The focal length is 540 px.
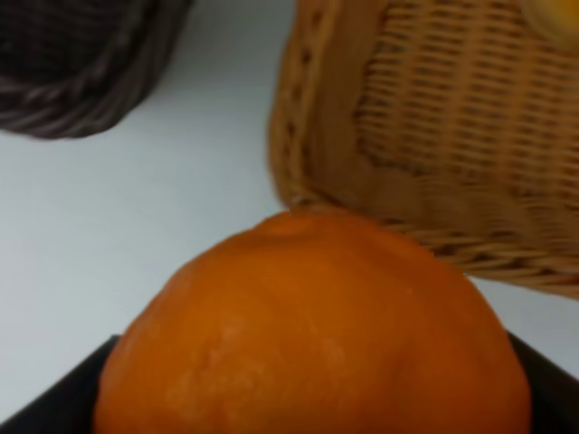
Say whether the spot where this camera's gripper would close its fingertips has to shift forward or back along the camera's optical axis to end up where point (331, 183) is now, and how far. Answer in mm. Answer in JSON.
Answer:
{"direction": "forward", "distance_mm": 95}

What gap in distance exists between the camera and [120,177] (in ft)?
0.868

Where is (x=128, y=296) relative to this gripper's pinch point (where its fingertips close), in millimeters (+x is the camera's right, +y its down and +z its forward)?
(-81, 5, 144)

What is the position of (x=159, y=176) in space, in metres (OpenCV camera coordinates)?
(-0.062, -0.022, 0.265)

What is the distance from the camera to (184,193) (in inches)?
10.43

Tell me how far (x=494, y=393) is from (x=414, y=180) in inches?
6.26

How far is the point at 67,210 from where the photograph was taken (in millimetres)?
264

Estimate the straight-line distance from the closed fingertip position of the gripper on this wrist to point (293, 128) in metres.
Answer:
0.103

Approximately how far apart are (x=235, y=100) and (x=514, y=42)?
0.130 m

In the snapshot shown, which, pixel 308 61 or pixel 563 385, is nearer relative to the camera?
pixel 563 385

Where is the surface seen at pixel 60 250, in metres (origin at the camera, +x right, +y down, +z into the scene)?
(-0.109, 0.014, 0.263)

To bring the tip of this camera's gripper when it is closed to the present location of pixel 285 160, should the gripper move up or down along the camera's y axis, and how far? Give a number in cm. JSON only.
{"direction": "up", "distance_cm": 5.3}

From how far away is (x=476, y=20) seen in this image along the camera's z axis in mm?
246

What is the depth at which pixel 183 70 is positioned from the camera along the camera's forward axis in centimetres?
26.6

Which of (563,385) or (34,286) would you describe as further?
(34,286)

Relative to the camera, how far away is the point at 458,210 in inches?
8.72

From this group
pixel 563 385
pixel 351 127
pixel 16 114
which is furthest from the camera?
pixel 351 127

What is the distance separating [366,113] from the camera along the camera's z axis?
0.246 meters

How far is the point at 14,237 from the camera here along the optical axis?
0.263 m

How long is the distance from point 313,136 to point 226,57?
79 mm

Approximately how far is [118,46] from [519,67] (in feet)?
0.570

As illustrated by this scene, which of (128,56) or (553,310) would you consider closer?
(128,56)

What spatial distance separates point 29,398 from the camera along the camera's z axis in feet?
0.299

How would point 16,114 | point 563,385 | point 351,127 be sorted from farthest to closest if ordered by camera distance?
point 351,127
point 16,114
point 563,385

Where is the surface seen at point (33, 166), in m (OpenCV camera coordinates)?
(-0.122, -0.026, 0.264)

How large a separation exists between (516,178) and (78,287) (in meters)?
0.210
